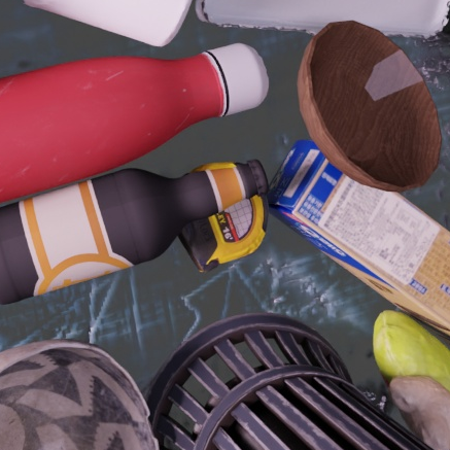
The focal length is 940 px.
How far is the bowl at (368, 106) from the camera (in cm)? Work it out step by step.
Opposite edges: (368, 26), (369, 187)
Real size ≈ 10.3 cm
Size in the image = √((369 − 368)² + (187 − 26)²) = 161 px
Distance from the camera = focal length × real size ÷ size in the image = 940 × 10.3 ÷ 161 = 60.1 cm
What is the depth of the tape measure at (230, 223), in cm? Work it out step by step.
Opposite edges: (211, 162), (211, 270)
Real size ≈ 7.2 cm
Size in the image = 270 − 162 = 108 px
Distance from the camera = focal length × real size ÷ size in the image = 940 × 7.2 ÷ 108 = 62.7 cm
